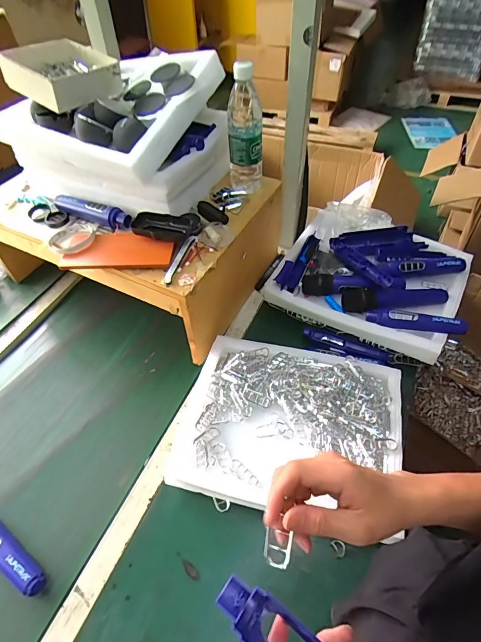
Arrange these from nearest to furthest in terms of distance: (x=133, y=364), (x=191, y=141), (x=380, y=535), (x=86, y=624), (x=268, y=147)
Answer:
(x=380, y=535) → (x=86, y=624) → (x=191, y=141) → (x=133, y=364) → (x=268, y=147)

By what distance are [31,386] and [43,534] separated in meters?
0.282

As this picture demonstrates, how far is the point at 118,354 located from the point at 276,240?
44.4cm

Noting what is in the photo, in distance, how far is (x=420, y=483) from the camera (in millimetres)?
350

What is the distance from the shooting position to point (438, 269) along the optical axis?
77.3cm

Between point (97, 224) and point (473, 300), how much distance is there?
1.024 metres

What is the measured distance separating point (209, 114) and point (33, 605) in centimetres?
91.2

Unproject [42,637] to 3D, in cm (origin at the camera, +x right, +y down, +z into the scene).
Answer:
(-26.0, 41.6, 50.0)

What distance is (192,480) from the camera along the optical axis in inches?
22.61

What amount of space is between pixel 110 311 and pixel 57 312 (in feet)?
0.435

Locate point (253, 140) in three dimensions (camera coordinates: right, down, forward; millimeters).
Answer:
(24, -336, 708)

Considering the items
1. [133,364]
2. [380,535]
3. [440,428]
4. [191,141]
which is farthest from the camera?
[440,428]

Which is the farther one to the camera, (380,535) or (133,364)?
(133,364)

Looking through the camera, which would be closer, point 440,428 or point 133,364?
point 133,364

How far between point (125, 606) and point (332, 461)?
0.403 m

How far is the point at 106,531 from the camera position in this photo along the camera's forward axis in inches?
22.92

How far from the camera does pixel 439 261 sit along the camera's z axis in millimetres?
770

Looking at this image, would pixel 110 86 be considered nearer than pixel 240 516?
No

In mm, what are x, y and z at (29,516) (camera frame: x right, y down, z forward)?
(-328, 303, 591)

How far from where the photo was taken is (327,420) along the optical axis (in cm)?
63.3

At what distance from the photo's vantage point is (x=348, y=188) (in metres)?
1.494

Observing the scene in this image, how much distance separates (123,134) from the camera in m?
0.633

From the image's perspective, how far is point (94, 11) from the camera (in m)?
0.819
